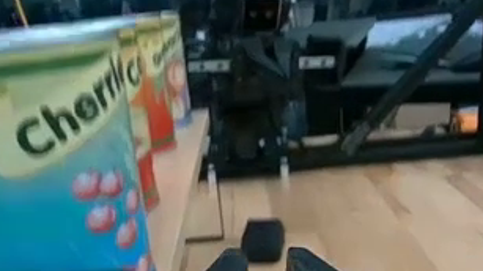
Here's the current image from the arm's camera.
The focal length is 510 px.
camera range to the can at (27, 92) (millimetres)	150
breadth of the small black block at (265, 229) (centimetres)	4.3
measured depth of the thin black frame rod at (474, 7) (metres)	0.678
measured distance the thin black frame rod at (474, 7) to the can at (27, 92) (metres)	0.695
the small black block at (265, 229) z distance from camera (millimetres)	534
